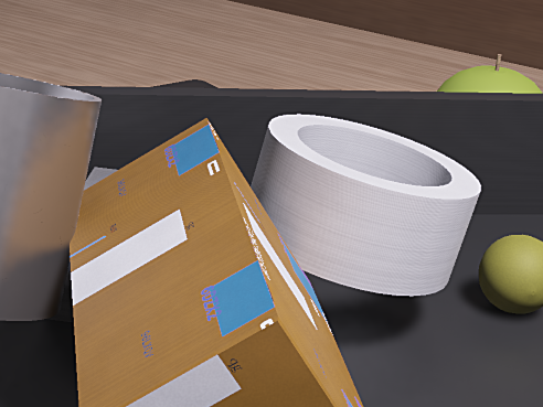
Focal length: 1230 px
Q1. how much deeper in the frame is point (x=0, y=169) than the box near (x=208, y=336)
Answer in centimeters. Just the number.
A1. 7.5

Q2. Is it the case that point (x=34, y=361) is closer to the camera than point (x=68, y=178)? Answer yes or no.
A2. No.

Q3. nearer the camera? the ball near (x=519, y=274) or point (x=489, y=170)
A3. ball near (x=519, y=274)

Q4. Which is further into the scene, point (x=375, y=124) or point (x=520, y=291)?
A4. point (x=375, y=124)

